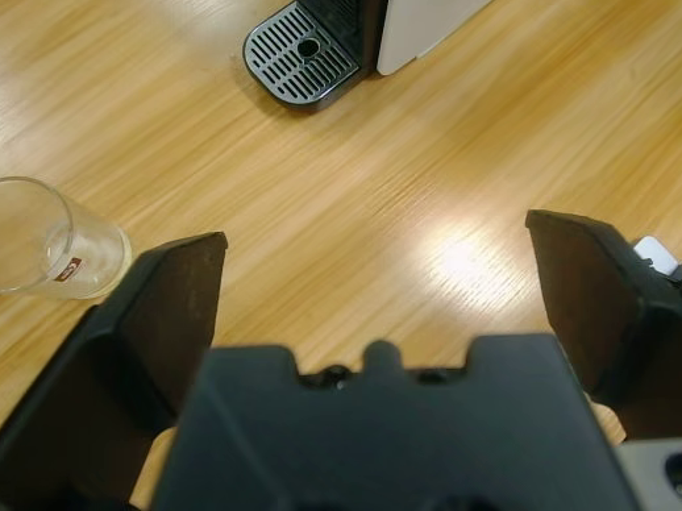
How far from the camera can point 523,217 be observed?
1.149 feet

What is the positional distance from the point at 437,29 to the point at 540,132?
0.136 metres

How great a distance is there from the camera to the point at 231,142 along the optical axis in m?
0.351

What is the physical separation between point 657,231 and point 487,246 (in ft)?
0.567

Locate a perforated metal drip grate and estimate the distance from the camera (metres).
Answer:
(302, 52), 0.341 metres

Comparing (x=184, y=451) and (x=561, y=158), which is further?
(x=561, y=158)

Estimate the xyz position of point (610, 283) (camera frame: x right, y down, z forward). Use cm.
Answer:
(5.6, 0.6, 7.8)

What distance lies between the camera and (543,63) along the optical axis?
1.244 feet

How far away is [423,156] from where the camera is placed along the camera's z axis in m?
0.356

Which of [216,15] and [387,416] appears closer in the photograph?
[387,416]

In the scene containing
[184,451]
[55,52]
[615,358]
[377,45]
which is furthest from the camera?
[55,52]

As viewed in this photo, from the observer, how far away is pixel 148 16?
1.205ft

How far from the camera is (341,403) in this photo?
2.02 inches

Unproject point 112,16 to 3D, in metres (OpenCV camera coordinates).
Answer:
(-0.204, -0.214, 0.366)

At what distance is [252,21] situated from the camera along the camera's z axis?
37.1cm

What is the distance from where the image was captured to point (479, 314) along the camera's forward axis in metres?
0.333

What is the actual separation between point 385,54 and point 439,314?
225mm

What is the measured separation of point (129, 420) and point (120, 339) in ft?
0.065
